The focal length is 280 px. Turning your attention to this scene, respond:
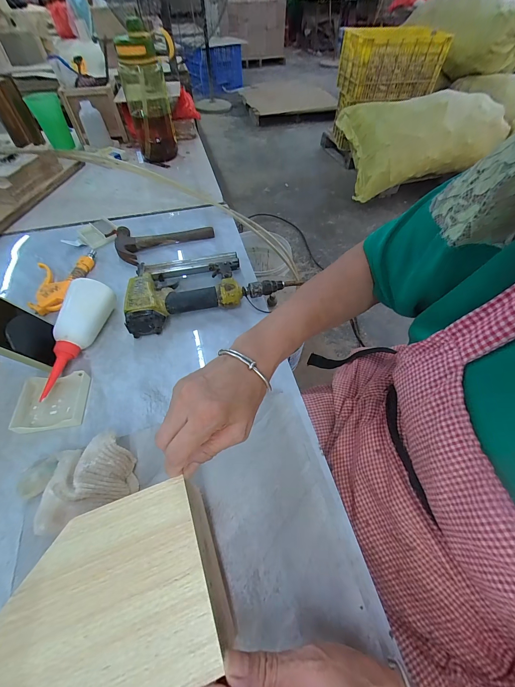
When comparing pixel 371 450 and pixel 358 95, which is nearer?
pixel 371 450

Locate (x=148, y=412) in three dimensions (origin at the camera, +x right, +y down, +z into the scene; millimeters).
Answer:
(-141, 89, 358)

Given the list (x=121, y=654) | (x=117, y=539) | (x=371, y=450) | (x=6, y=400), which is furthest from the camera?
(x=6, y=400)

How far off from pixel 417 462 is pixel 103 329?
446 millimetres

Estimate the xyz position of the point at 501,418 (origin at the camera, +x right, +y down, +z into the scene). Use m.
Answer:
(0.157, 0.048, 0.179)

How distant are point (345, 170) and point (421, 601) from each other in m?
2.670

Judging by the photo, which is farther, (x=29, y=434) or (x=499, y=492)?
(x=29, y=434)

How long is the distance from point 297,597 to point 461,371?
0.781 feet

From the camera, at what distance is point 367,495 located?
0.302m

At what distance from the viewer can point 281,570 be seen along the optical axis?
25.8cm

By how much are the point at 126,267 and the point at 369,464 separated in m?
0.514

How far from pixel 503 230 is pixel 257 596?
13.73 inches

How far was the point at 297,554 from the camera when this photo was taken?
265 mm

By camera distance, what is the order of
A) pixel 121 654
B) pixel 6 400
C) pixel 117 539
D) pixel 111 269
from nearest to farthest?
pixel 121 654, pixel 117 539, pixel 6 400, pixel 111 269

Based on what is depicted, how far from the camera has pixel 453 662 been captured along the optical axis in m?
0.239

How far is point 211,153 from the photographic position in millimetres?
2149

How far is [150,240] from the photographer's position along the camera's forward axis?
541 mm

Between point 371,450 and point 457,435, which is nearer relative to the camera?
point 457,435

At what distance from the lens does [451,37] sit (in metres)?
1.759

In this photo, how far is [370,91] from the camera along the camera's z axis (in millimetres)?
1844

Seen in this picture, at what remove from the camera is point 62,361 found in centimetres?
37.7

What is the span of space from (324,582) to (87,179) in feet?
3.019

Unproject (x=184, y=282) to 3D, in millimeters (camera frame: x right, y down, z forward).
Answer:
(-130, -108, 492)
